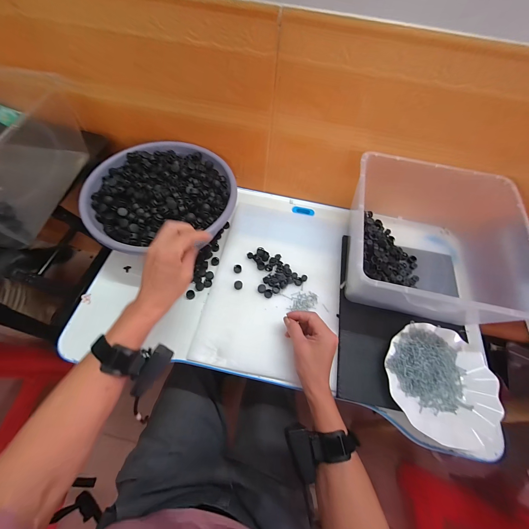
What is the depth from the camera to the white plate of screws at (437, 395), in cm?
42.5
